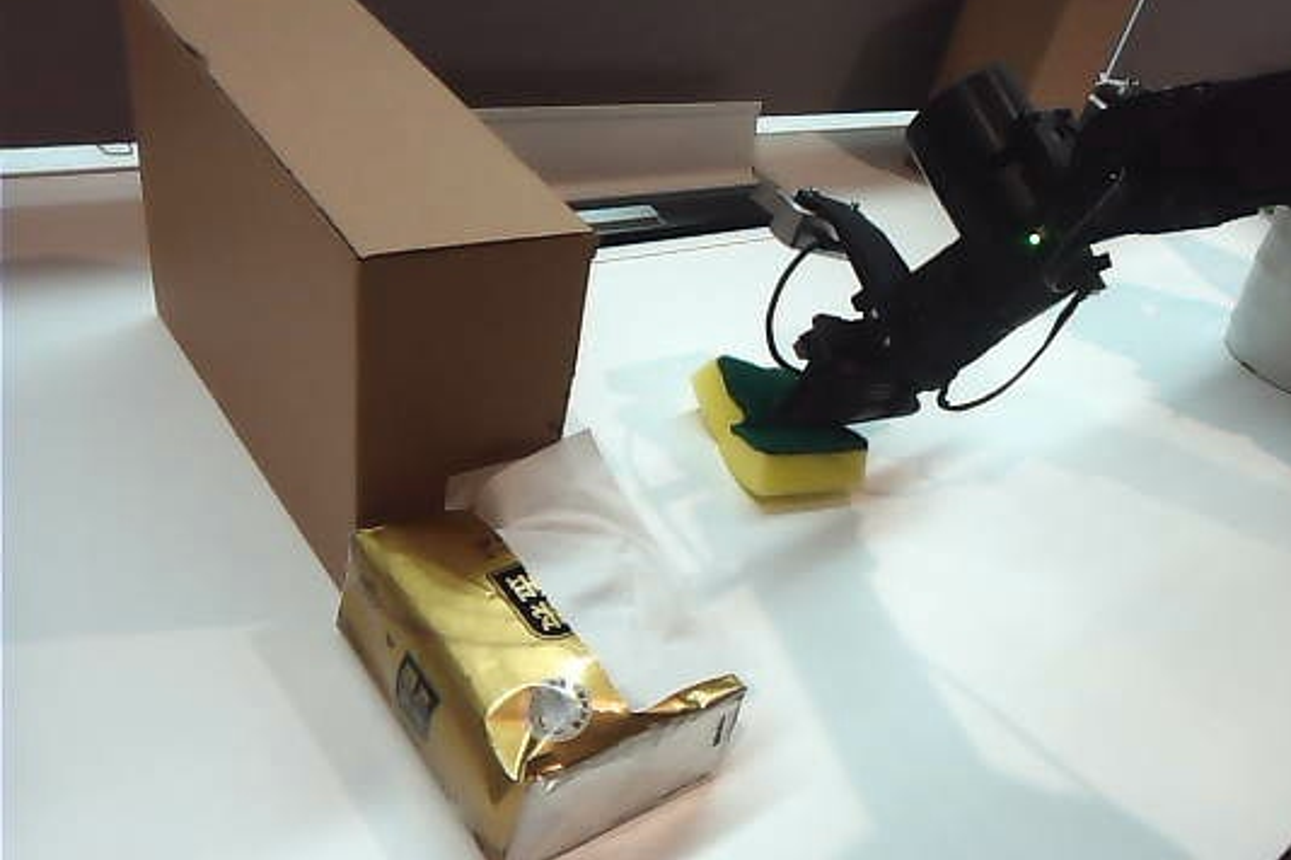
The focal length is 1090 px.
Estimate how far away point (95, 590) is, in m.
0.437
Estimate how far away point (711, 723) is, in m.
0.425
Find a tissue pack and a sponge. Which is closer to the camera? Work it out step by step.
Tissue pack: at (513, 713), depth ≈ 38.2 cm
Sponge: at (782, 460), depth ≈ 59.1 cm
Compare the depths: 38.2 < 59.1
Closer to the camera: tissue pack
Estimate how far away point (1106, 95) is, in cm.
127.7
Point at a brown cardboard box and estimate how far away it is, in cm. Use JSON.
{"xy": [373, 274], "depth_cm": 36.1}
